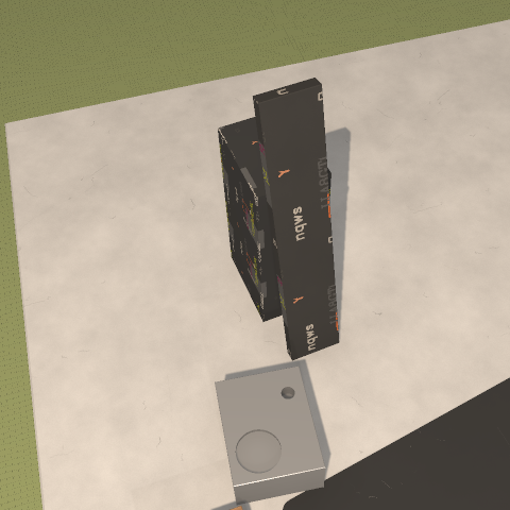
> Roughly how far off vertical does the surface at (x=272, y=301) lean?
approx. 0 deg
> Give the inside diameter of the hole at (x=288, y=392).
approx. 0.4 inches
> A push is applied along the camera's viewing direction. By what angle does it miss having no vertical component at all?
approx. 52 deg
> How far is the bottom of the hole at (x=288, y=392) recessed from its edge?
approx. 0.5 inches
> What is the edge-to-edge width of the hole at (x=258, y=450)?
approx. 1.4 inches
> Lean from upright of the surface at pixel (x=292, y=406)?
approx. 90 deg
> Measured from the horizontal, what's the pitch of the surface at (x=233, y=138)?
approx. 0 deg
